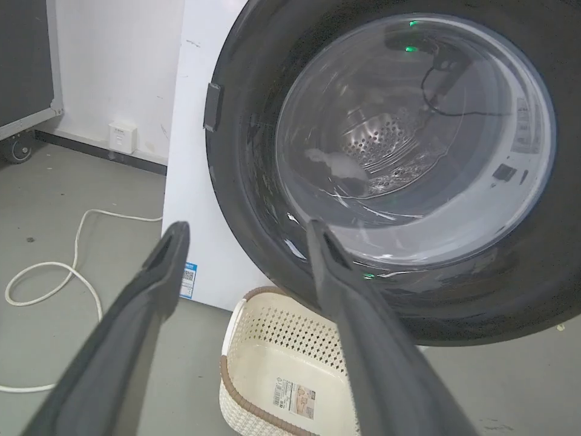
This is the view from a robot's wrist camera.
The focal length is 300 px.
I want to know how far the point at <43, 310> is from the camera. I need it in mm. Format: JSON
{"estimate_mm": 547}
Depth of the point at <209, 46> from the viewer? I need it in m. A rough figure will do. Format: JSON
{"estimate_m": 0.37}
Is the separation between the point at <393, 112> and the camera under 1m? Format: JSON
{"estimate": true}
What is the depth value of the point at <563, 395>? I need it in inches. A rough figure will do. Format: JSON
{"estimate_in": 32}
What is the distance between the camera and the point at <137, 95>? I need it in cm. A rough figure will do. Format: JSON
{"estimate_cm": 94}
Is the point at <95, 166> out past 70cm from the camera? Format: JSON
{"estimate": true}
